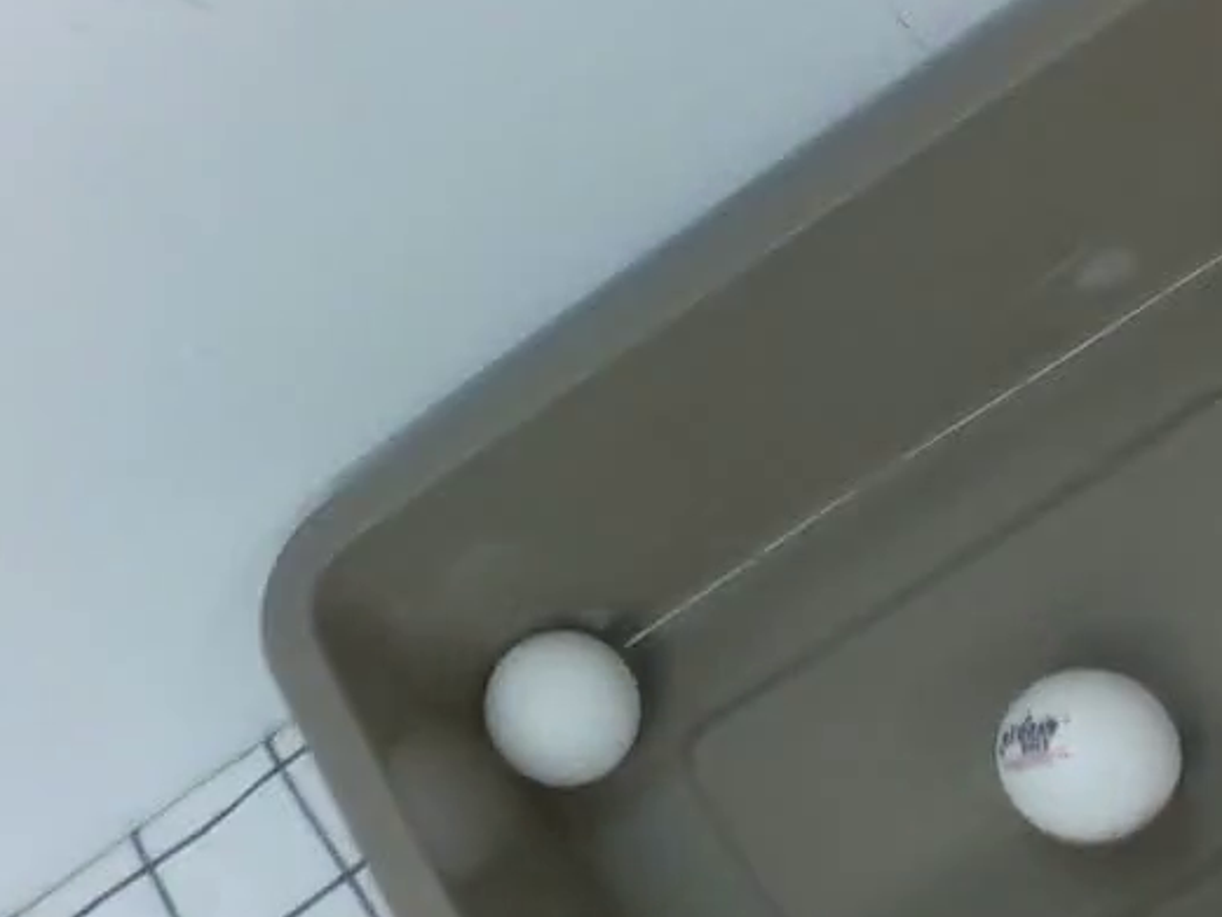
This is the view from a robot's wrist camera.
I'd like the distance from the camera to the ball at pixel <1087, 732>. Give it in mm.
approx. 468 millimeters
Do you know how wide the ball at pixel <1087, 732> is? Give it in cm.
approx. 3.9 centimeters
